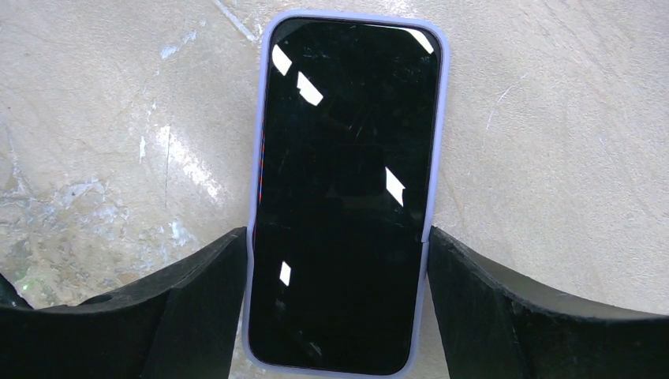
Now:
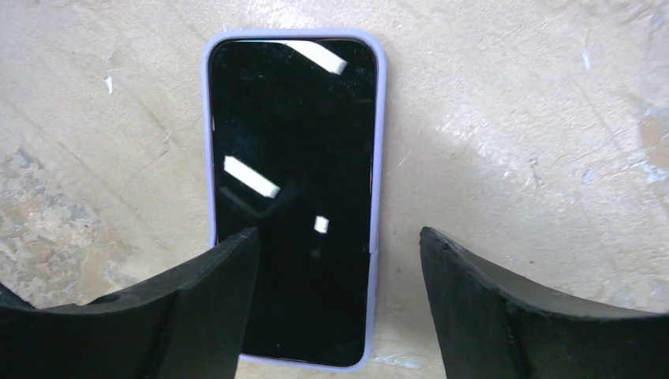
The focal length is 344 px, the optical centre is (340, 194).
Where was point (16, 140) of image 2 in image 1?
[177, 210]
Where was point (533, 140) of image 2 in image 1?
out of view
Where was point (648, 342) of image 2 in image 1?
on the gripper
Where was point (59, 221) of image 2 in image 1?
hidden
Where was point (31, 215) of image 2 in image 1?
hidden
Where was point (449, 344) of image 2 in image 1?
on the gripper
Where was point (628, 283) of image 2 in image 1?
out of view
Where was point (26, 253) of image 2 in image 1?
hidden
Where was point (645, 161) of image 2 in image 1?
out of view
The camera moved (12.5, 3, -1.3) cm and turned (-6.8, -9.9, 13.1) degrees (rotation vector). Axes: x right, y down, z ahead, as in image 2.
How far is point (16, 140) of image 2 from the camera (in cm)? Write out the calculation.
Match in image 1: (177, 210)
Lens distortion: small
Without the rotation = (177, 210) rotated by (6.8, 9.9, -13.1) degrees = (248, 197)
Disparity in x = 248 - 16 = 232 px
Pixels from centre = 248 - 340 = -92 px
Depth = (focal length * move right - pixels from centre * move ahead) / disparity = (344 * 12.5 - (-92) * (-1.3)) / 232 = (4300 - 119.6) / 232 = 4180.4 / 232 = 18.0 cm
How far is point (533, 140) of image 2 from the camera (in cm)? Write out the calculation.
Match in image 1: out of view, so can't triangulate
Estimated depth ~ 13.7 cm
